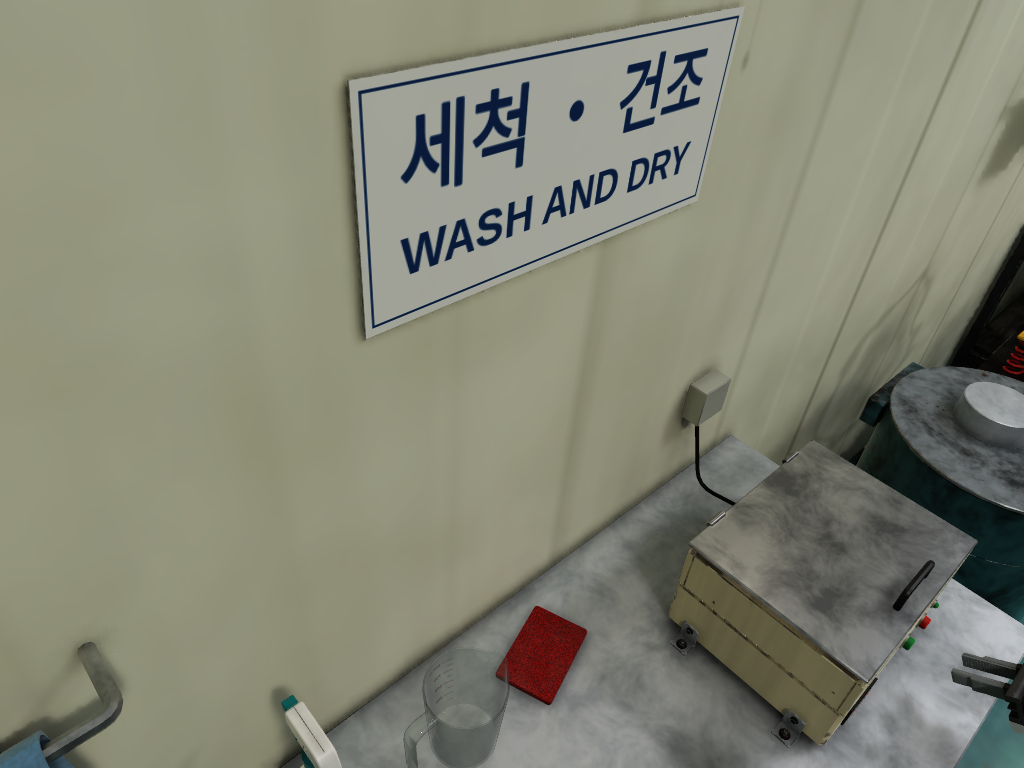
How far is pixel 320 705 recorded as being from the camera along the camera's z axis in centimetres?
106.5

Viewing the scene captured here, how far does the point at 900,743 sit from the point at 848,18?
1099mm

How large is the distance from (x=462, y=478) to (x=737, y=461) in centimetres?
82.6

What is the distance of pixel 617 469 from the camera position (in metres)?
1.359

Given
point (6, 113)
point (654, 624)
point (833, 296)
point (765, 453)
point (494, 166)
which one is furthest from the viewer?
point (765, 453)

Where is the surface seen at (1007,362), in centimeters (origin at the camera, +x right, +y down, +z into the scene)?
(156.1, -6.8, 235.0)

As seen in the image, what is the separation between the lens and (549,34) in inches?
28.00

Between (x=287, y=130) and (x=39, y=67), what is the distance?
17.0 centimetres

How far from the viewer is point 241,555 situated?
0.791 meters

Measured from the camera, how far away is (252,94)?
545 millimetres

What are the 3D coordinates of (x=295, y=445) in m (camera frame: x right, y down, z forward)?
(-0.221, 0.063, 0.762)

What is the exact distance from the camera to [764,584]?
111.9 centimetres

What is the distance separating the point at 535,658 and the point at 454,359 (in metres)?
0.599

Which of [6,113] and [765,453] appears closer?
[6,113]

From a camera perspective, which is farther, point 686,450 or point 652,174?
point 686,450

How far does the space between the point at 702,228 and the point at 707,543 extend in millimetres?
487

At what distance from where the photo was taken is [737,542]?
3.866 feet

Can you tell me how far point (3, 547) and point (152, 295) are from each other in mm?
239

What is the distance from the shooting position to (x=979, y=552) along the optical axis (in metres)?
1.634

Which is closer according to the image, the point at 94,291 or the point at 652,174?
the point at 94,291

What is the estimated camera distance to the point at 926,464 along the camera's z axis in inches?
64.60

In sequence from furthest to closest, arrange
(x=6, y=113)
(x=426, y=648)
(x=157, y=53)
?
(x=426, y=648), (x=157, y=53), (x=6, y=113)

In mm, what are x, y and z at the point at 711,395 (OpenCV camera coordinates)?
(368, 21, 1376)
